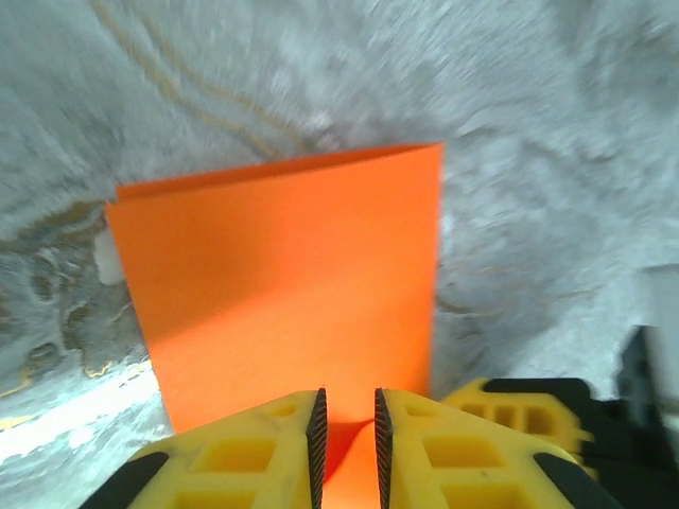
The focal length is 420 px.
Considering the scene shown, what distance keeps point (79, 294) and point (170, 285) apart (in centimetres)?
1.9

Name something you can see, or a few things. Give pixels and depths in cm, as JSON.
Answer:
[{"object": "sheet", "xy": [282, 276], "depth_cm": 11.8}, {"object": "table", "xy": [530, 160], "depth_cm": 17.6}]

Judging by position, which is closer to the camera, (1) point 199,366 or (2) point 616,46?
(1) point 199,366

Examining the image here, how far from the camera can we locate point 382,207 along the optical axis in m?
0.133

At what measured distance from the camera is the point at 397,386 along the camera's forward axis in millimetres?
160

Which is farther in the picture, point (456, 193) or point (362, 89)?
point (456, 193)

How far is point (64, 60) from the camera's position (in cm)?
8.2

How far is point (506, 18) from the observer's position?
0.483 ft

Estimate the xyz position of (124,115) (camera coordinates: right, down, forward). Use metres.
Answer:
(-0.048, -0.031, 0.090)

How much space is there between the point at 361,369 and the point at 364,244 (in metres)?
0.046

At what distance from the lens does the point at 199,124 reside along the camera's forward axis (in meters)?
0.099

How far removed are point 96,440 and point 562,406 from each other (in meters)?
0.144

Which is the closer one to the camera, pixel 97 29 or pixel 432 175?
pixel 97 29

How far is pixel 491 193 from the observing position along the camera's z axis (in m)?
0.167

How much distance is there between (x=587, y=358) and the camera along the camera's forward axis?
25.9 centimetres

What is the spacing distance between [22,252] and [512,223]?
16.9 cm

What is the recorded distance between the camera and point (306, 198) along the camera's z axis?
0.381 ft

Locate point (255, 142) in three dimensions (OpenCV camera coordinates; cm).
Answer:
(-2.3, -2.9, 10.8)
